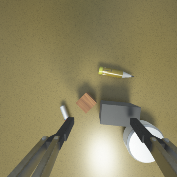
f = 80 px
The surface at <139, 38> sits 20 cm from the camera.
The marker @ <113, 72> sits 19 cm from the camera.
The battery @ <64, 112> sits 21 cm from the camera.
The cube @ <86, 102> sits 19 cm from the camera.
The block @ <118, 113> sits 16 cm from the camera.
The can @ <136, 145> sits 17 cm from the camera.
